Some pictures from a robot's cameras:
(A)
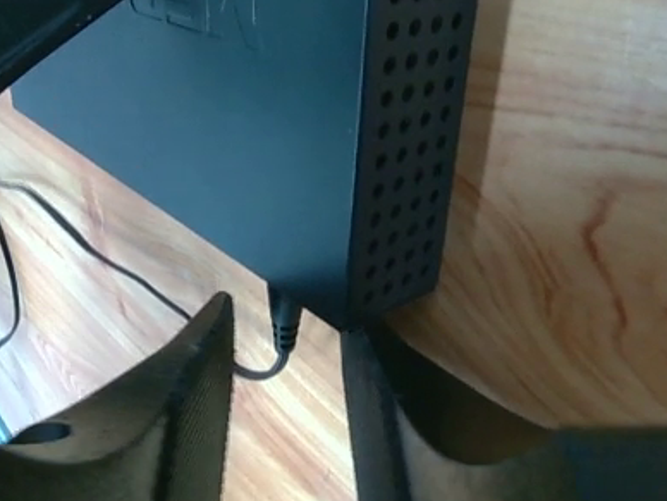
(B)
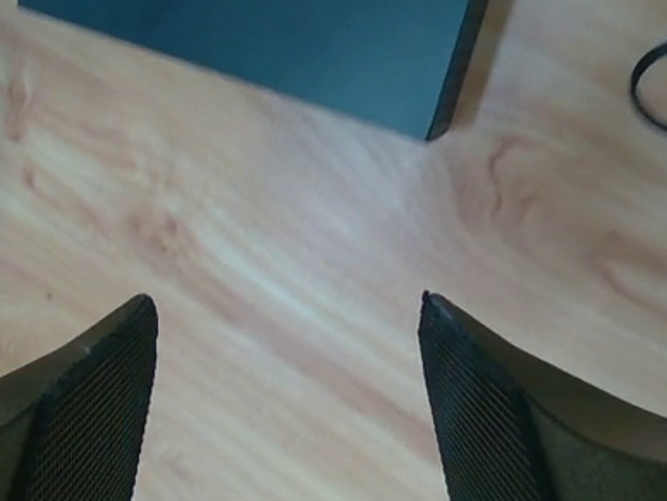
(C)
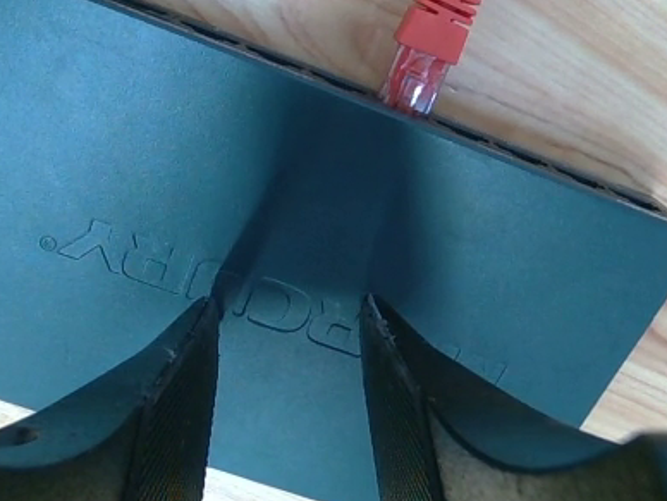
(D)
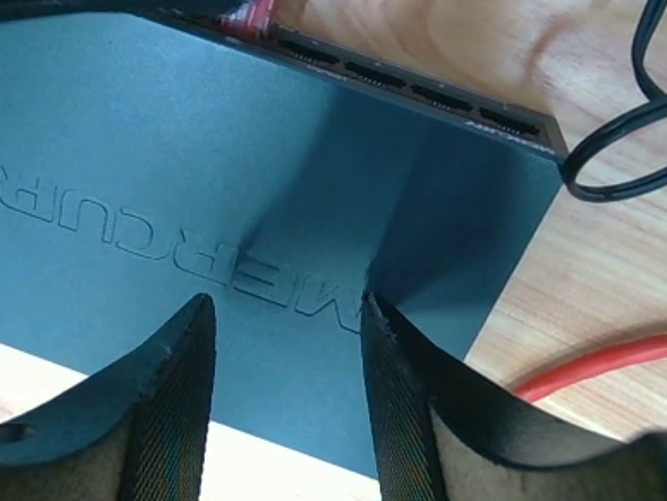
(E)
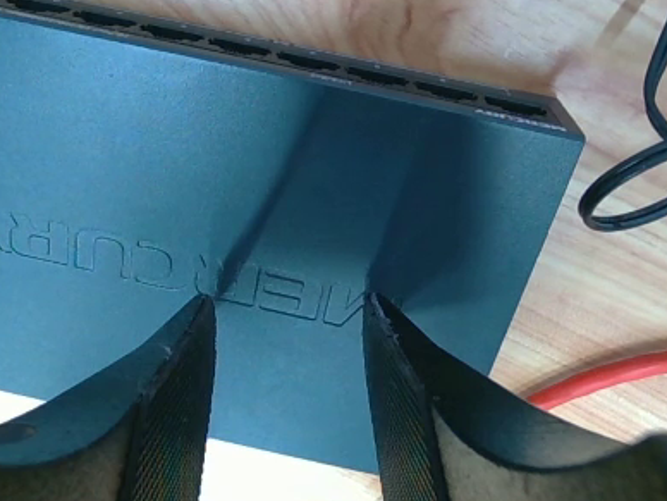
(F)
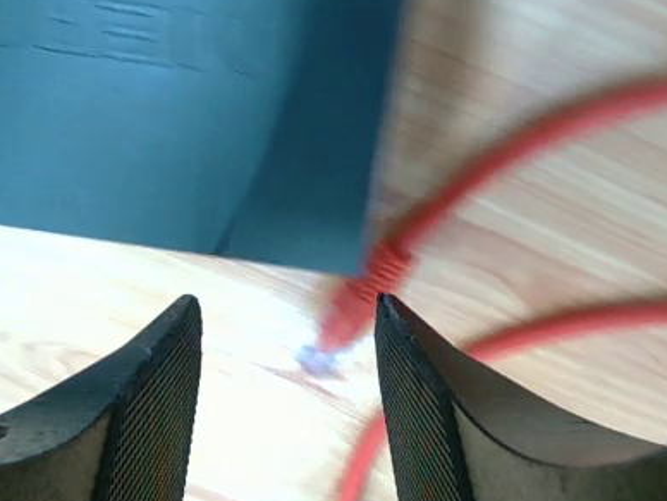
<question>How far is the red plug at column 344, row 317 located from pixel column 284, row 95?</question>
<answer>Roughly 0.069 m</answer>
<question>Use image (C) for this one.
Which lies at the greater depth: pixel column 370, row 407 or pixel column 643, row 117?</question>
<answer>Pixel column 643, row 117</answer>
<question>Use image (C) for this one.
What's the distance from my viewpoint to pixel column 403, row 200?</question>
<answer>Roughly 0.139 m</answer>
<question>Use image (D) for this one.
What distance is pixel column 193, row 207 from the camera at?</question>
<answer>Roughly 0.144 m</answer>
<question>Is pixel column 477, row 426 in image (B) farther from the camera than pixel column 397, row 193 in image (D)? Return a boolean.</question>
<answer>False</answer>
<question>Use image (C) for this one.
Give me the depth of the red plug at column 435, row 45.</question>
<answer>Roughly 0.134 m</answer>
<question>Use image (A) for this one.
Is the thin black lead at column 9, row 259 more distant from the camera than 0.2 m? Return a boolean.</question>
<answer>True</answer>
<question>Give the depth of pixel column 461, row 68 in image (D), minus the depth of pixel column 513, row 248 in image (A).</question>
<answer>0.032 m</answer>
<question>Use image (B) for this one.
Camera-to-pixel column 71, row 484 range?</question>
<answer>Roughly 0.092 m</answer>
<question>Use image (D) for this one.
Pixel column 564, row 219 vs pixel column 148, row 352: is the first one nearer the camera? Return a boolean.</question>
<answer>False</answer>
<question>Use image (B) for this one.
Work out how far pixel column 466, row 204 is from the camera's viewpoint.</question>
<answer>Roughly 0.213 m</answer>
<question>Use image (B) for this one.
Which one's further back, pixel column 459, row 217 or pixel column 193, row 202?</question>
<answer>Pixel column 193, row 202</answer>
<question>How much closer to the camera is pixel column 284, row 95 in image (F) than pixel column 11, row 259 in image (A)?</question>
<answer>0.250 m</answer>
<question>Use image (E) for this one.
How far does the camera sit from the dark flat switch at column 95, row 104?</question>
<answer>Roughly 0.131 m</answer>
